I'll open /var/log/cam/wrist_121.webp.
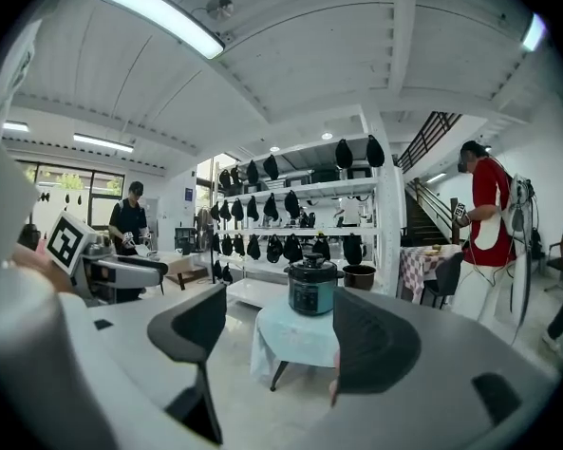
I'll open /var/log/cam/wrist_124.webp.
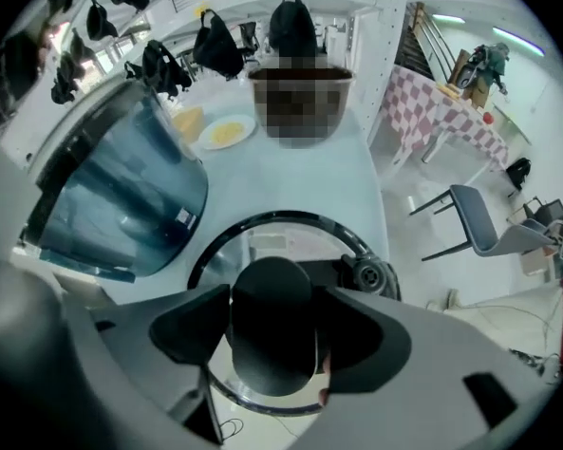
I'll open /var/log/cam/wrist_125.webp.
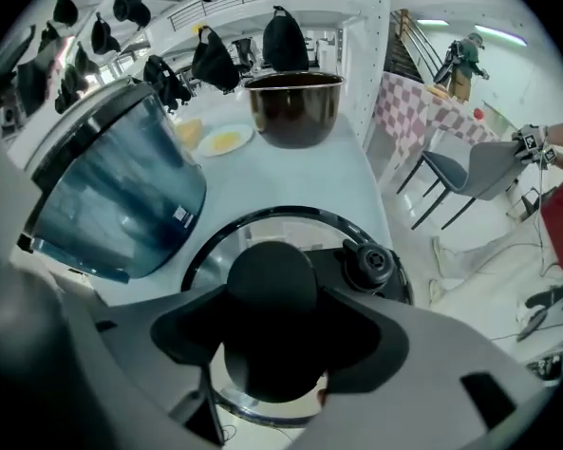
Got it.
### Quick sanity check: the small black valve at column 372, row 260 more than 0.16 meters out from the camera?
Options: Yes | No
No

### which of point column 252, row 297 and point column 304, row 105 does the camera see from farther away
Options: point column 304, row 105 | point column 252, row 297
point column 304, row 105

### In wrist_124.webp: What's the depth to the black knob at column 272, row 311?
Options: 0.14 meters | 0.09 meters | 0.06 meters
0.09 meters

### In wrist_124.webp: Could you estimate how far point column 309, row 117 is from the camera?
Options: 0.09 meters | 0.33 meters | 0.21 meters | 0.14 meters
0.21 meters

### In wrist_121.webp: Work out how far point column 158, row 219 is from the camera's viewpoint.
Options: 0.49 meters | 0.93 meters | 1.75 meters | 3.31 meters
3.31 meters

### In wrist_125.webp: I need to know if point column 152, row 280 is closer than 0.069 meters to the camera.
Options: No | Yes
No

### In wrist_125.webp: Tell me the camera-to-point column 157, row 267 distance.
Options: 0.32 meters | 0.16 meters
0.16 meters

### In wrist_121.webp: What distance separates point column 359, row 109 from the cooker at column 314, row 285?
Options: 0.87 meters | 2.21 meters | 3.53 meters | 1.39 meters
2.21 meters

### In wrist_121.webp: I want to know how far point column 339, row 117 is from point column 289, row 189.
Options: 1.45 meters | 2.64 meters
1.45 meters

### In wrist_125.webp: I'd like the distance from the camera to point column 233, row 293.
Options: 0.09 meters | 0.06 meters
0.09 meters

